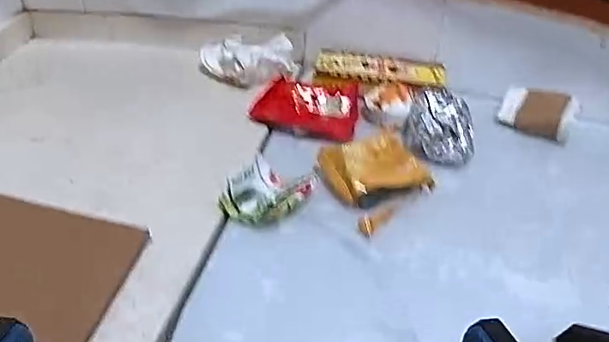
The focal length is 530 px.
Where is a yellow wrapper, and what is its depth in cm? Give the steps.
Position in the image: (371, 173)
Edge pixels: (324, 184), (414, 154)
Size in pixels = sqrt((414 - 324)^2 + (184 - 154)^2) = 95 px
Actual size ≈ 7.9 cm
Depth = focal length * actual size / size in pixels = 530 * 7.9 / 95 = 44.1 cm
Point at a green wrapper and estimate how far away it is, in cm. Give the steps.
Position in the image: (264, 197)
Edge pixels: (226, 181), (301, 205)
Size in pixels = sqrt((301 - 226)^2 + (205 - 181)^2) = 79 px
Actual size ≈ 6.0 cm
Depth = focal length * actual size / size in pixels = 530 * 6.0 / 79 = 40.3 cm
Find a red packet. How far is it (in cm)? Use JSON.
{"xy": [305, 109], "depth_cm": 50.5}
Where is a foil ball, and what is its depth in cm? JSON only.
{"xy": [440, 129], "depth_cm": 44.3}
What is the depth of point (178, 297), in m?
0.342
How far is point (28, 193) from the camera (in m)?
0.428
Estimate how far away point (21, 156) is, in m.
0.471
